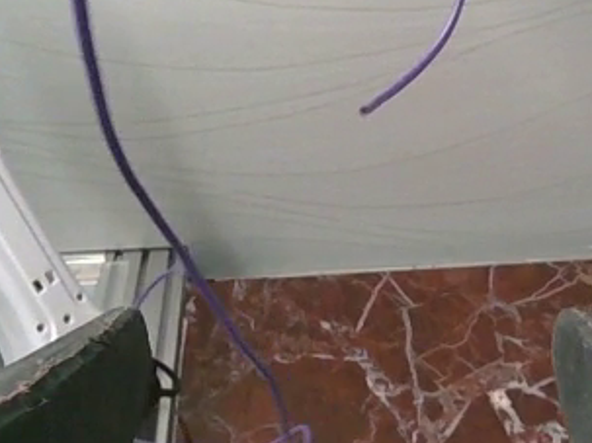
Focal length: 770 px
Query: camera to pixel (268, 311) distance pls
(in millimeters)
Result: 785 mm
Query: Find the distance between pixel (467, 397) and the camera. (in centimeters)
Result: 67.8 cm
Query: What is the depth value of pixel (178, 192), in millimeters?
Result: 825 mm
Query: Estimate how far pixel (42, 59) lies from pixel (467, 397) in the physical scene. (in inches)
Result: 19.8 in
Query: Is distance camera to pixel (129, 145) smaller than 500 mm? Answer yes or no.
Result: no
